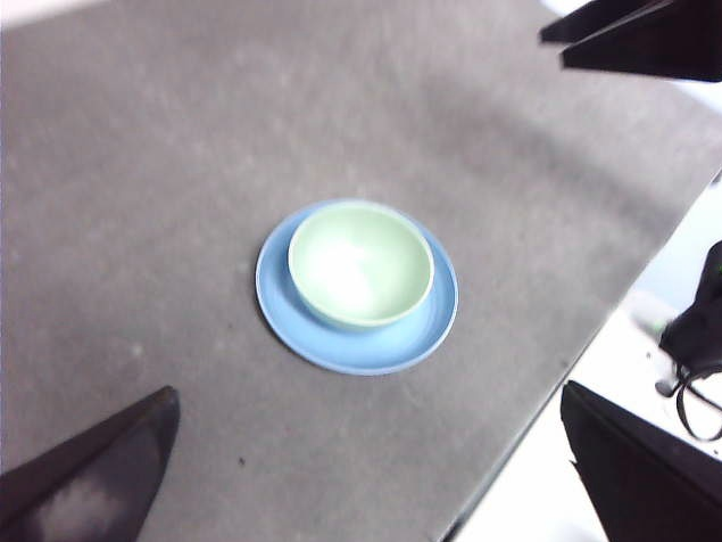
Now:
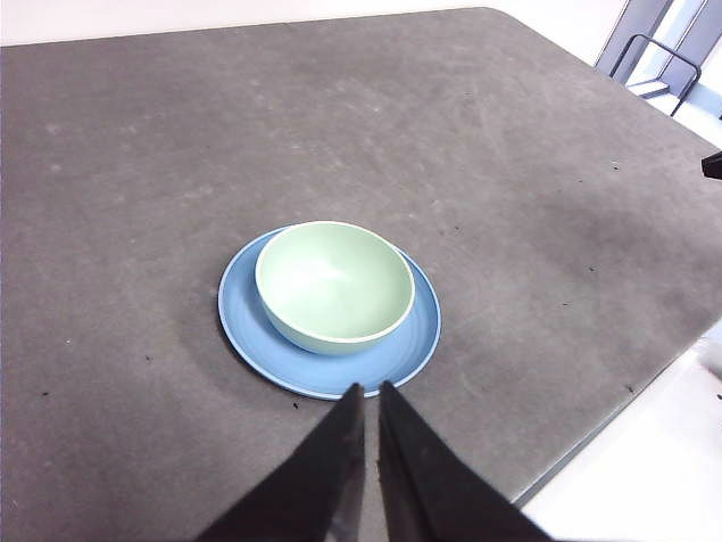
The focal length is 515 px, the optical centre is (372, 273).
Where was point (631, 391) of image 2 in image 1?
[566, 365]
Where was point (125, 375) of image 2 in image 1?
hidden
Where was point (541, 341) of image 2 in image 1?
[478, 330]
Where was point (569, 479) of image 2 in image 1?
[512, 473]
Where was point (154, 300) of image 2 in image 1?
[74, 372]
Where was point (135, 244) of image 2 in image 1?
[41, 308]
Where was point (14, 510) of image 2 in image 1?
out of view
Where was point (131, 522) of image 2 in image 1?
out of view
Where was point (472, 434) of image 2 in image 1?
[419, 448]
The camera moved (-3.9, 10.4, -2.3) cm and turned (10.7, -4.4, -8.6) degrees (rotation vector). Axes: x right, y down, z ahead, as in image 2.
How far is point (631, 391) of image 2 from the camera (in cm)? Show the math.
Same point in image 1: (566, 365)
Lens distortion: small
Without the rotation = (566, 365) rotated by (-10.7, 4.4, 8.6) degrees = (601, 508)
Parallax in y = 508 - 391 = 117 px
Pixels from centre = 508 - 273 = 235 px
Depth = (focal length * move down - pixels from centre * move ahead) / parallax = (515 * 10.4 - 235 * (-2.3)) / 117 = (5356 - (-540.5)) / 117 = 5896.5 / 117 = 50.4 cm
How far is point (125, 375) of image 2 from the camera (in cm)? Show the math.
Same point in image 1: hidden, so can't triangulate
Estimated depth ~ 40.2 cm
